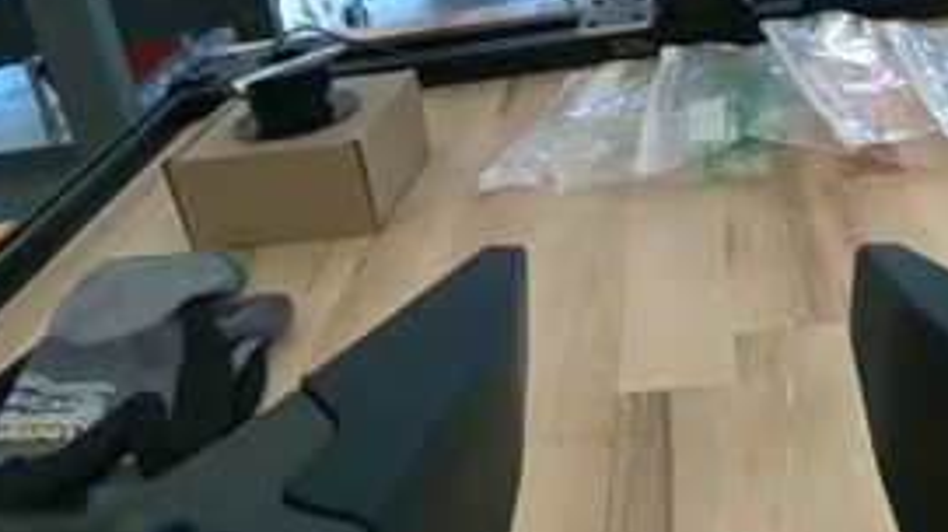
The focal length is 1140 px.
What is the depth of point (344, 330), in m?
0.461
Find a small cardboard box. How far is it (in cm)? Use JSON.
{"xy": [306, 187], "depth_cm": 57.0}
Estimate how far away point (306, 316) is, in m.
0.476
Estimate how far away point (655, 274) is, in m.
0.452
